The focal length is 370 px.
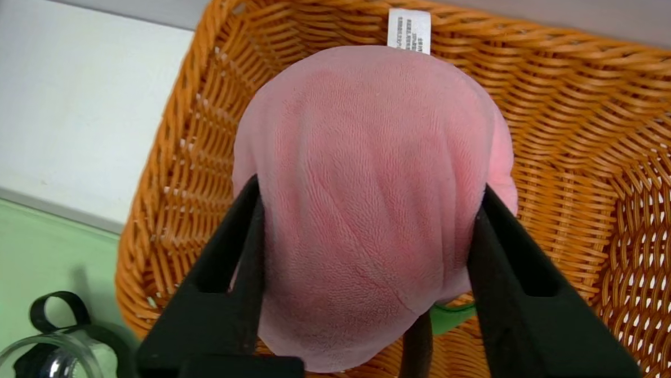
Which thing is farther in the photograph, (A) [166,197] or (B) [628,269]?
(B) [628,269]

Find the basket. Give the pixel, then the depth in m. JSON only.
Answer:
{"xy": [587, 131], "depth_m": 0.214}

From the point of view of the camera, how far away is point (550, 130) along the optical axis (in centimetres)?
22.0

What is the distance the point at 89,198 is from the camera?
0.911 ft

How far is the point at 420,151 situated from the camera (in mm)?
99

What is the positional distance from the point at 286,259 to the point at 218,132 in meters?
0.133

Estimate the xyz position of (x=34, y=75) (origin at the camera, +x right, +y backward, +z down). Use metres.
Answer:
(-0.253, -0.303, -0.096)

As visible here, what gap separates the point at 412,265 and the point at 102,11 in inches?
13.73

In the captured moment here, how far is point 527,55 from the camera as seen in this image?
18.3 centimetres

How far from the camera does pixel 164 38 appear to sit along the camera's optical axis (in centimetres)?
30.1

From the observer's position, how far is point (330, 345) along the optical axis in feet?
0.362

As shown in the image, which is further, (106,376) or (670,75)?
(106,376)

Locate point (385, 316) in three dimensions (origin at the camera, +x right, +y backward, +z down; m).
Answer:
(0.014, -0.105, 0.037)

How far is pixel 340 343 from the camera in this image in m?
0.110

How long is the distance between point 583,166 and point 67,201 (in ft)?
1.216

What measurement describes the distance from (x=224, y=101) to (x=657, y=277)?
0.259 meters

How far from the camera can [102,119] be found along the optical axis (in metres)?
0.290

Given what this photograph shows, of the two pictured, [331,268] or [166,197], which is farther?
[166,197]
